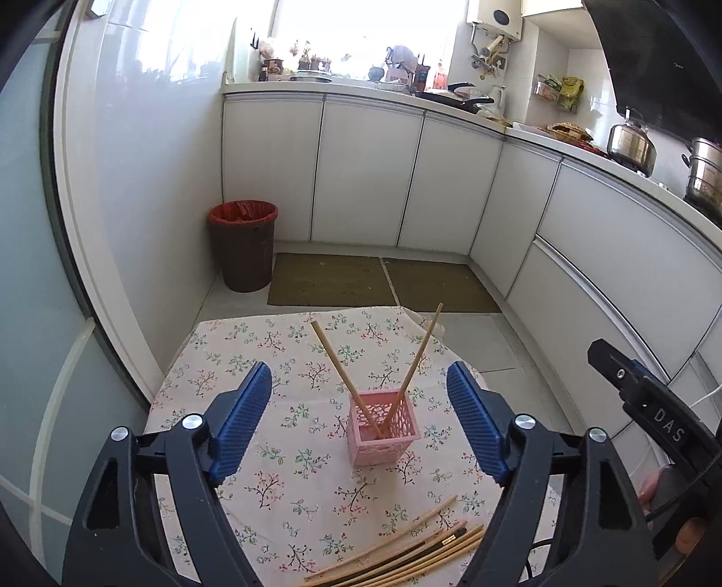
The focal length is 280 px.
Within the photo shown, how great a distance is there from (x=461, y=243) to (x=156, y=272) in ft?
4.301

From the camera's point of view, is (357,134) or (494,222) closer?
(357,134)

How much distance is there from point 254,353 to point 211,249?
27.91 inches

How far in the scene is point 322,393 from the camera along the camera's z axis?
1.442 ft

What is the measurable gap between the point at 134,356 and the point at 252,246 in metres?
0.640

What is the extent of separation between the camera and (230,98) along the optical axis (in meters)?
0.786

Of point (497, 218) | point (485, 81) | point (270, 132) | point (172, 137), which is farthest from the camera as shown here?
point (485, 81)

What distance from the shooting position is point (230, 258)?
0.923 m

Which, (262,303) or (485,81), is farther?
(485,81)

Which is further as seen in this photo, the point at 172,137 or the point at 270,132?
the point at 270,132

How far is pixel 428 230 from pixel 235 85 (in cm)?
107.1

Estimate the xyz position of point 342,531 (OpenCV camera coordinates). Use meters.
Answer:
(-0.024, 0.304, 0.260)

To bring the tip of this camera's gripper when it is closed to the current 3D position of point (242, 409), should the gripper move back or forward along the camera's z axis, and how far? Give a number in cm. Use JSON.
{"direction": "back", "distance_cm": 4.8}

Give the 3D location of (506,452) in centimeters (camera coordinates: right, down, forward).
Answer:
(4.4, 4.8, 6.6)

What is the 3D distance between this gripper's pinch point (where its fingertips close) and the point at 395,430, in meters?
0.277

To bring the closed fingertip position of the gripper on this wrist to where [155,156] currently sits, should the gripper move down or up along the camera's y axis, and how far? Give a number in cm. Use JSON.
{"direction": "up", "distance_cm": 36.8}

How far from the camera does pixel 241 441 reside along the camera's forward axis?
0.077 meters

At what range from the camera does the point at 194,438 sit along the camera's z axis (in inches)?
2.47

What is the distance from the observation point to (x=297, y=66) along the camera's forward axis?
1.147 metres

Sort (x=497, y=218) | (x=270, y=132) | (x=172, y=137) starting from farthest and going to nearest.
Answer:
(x=497, y=218)
(x=270, y=132)
(x=172, y=137)

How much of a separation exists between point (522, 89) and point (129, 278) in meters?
1.969

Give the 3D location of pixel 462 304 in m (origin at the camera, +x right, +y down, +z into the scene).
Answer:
(0.446, 0.042, 1.162)

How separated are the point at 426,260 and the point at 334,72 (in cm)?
122.6

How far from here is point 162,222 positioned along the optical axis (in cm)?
57.9

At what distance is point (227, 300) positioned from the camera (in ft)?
3.177

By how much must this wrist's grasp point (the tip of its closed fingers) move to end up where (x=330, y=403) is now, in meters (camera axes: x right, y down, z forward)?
(-0.048, 0.142, 0.297)

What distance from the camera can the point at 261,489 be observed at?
290mm
